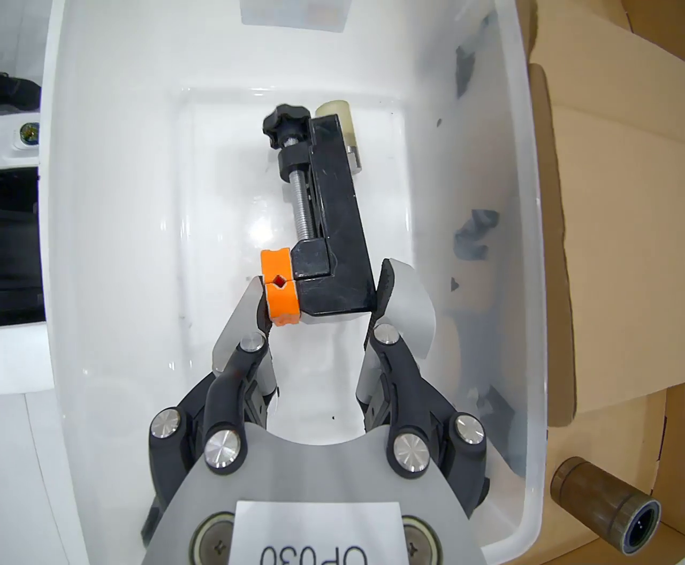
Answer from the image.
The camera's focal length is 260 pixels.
In the real scene, the surface at (301, 344) and the black screw clamp near (331, 230) are separated by 0.106 m, point to point.
In the real scene, the surface at (255, 37) and the surface at (183, 83) are separated by 0.062 m, point to point.
In the real scene, the surface at (459, 323) and the surface at (468, 281) are separated by 0.030 m, point to point.
In the real scene, the surface at (273, 349) and the surface at (385, 114) are separated by 0.204 m, point to point.
The distance between the lens and the black screw clamp near (331, 230) is 0.114 m.
The camera sees the surface at (273, 349) at a depth of 0.190 m.
The distance from the camera to the surface at (468, 281) comes out to 0.155 m.
Between the surface at (385, 114) and the surface at (255, 37), the greater distance from the camera belongs to the surface at (385, 114).
